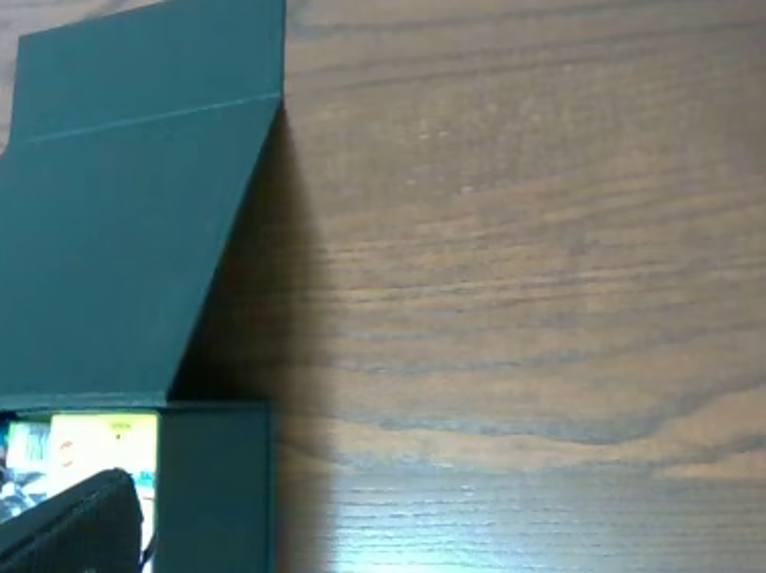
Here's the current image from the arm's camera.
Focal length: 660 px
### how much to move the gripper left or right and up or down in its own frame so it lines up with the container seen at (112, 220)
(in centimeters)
17.7 to the left / 4.3 down

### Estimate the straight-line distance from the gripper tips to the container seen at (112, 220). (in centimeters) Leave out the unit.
30.9

